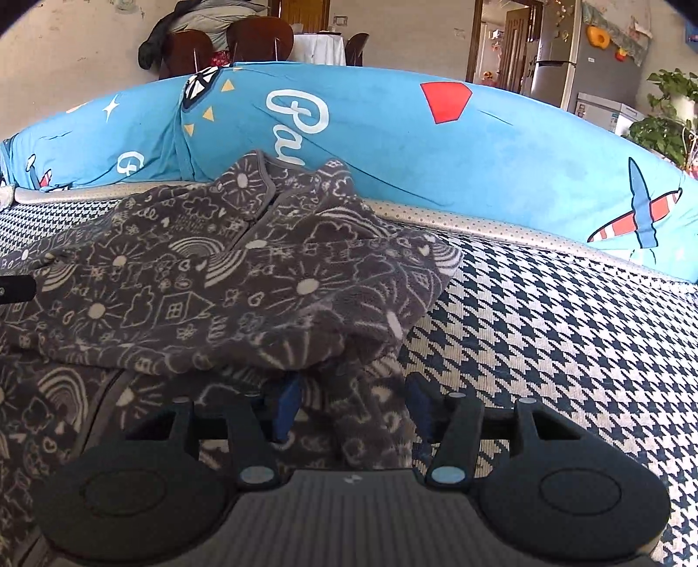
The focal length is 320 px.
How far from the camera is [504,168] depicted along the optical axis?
1.080 feet

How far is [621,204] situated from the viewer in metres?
0.306

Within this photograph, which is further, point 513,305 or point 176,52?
point 176,52

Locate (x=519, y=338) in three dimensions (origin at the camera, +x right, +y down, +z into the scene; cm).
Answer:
(13.1, 2.7, 22.9)

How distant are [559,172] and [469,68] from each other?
3.966 meters

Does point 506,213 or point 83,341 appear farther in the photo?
point 506,213

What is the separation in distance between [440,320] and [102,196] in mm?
537

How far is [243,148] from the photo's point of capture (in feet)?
1.212

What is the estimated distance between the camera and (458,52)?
287.2cm

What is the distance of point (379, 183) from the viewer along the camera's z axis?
36.3cm

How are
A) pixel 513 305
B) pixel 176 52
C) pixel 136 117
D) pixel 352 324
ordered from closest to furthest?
1. pixel 352 324
2. pixel 513 305
3. pixel 136 117
4. pixel 176 52

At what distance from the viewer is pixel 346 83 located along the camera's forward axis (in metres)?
0.324

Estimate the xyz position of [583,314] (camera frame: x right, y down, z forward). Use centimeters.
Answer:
(21.8, 1.1, 24.9)

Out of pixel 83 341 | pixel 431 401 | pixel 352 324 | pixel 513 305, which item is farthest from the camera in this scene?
pixel 513 305

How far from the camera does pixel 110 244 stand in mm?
263

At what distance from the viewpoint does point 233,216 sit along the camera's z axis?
1.001ft

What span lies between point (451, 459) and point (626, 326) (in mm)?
308

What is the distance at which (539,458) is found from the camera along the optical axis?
55mm

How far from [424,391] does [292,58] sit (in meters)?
1.953

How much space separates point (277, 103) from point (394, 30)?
153.67 inches

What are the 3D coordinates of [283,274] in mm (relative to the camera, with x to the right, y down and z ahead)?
(-48, -20, 229)

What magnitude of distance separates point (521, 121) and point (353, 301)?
1.057 ft

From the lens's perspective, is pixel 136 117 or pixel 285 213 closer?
pixel 285 213
